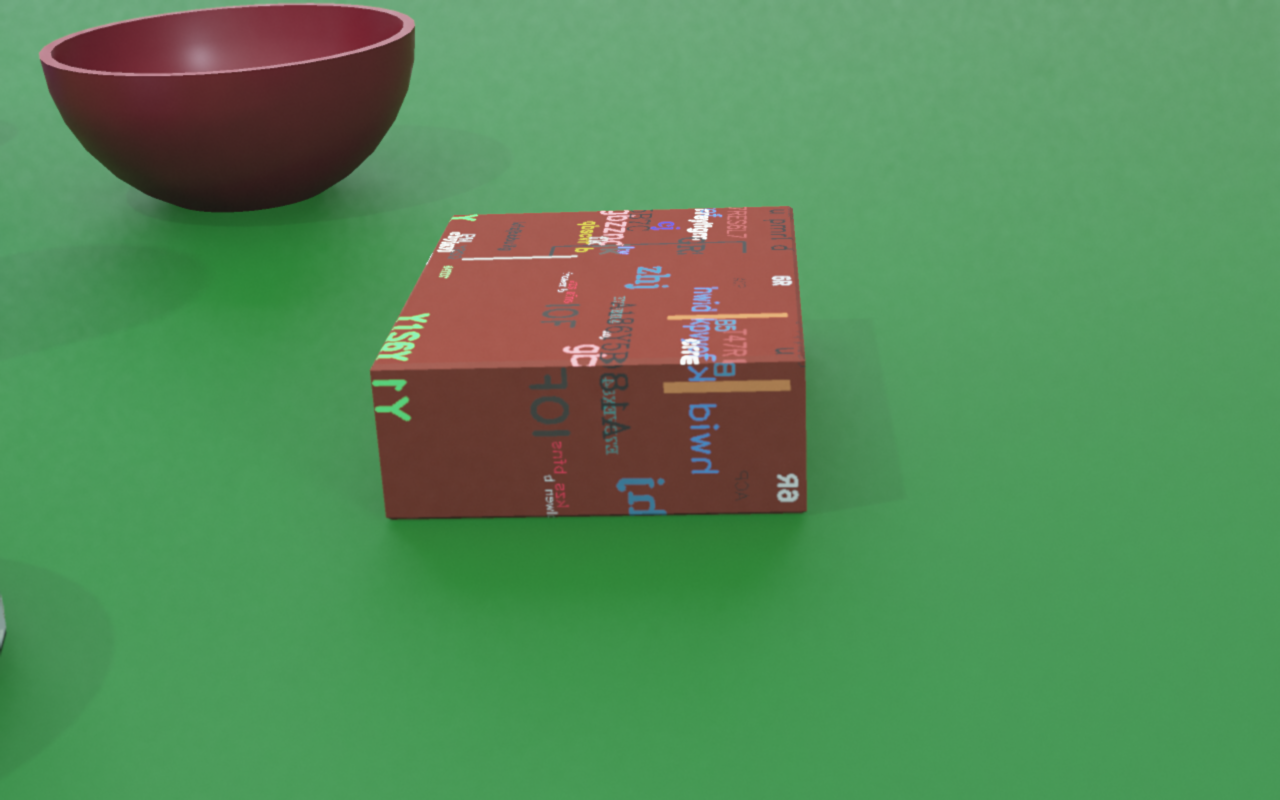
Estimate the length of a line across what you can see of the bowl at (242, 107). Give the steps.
Actual size ≈ 8.9 cm
Edge pixels: (63, 120), (404, 97)
Apparent size = √((404 − 63)² + (120 − 97)²) = 342 px
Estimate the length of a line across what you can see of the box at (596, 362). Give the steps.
Actual size ≈ 7.0 cm
Edge pixels: (372, 366), (804, 359)
Apparent size = √((804 − 372)² + (366 − 359)²) = 432 px
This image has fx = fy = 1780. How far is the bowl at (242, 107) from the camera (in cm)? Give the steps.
Distance from the camera = focal length × actual size ÷ apparent size = 1780 × 8.9 ÷ 342 = 46.3 cm
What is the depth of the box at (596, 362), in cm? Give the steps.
Distance from the camera = focal length × actual size ÷ apparent size = 1780 × 7.0 ÷ 432 = 28.8 cm
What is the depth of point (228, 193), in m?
0.469
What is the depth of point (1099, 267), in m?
0.409
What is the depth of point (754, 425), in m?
0.291
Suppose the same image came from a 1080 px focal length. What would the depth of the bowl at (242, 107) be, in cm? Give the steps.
Distance from the camera = focal length × actual size ÷ apparent size = 1080 × 8.9 ÷ 342 = 28.1 cm
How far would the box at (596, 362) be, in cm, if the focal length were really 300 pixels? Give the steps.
Distance from the camera = focal length × actual size ÷ apparent size = 300 × 7.0 ÷ 432 = 4.9 cm
